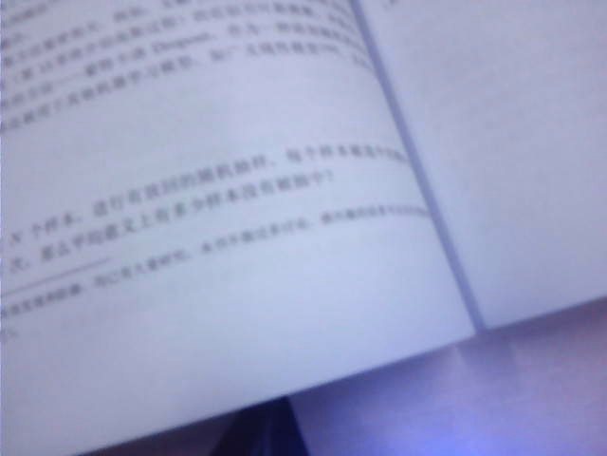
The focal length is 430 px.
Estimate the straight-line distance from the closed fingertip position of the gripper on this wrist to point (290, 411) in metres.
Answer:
0.010

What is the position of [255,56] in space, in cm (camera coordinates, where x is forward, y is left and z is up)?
(9.7, 1.3, 3.9)

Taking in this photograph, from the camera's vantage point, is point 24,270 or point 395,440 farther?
point 395,440

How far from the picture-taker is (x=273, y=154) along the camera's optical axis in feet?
0.294

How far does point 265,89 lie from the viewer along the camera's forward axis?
9.5 centimetres

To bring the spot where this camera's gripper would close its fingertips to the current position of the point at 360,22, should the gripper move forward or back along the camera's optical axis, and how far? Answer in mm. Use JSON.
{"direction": "forward", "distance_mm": 32}

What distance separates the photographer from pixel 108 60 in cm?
9.6

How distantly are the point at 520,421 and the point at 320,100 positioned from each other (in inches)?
3.69

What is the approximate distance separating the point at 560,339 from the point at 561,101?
0.208ft

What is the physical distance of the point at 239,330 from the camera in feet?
0.256

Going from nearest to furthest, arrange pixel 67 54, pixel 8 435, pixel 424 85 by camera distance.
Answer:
1. pixel 8 435
2. pixel 67 54
3. pixel 424 85

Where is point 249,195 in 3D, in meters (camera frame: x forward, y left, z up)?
(0.086, 0.012, 0.007)

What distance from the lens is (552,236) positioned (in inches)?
4.11

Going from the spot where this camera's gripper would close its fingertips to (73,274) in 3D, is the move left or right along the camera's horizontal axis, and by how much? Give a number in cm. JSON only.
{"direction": "left", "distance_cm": 3.6}

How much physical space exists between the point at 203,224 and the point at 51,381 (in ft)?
0.127

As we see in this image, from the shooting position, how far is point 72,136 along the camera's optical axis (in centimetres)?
9.1

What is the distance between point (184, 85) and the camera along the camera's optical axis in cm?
9.3

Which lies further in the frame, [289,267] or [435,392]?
[435,392]

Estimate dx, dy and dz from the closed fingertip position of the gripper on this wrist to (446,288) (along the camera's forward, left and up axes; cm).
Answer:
(0.2, -3.9, 2.5)

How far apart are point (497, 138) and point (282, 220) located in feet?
0.211

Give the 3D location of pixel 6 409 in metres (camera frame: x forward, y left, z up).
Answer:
(0.078, 0.055, -0.033)

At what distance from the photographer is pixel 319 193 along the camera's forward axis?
3.50 inches

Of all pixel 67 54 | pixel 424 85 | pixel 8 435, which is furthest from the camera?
pixel 424 85

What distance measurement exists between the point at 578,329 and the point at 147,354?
0.364 ft

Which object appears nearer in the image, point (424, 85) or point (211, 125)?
point (211, 125)

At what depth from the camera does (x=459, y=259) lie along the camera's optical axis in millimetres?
108

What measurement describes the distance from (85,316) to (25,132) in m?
0.044
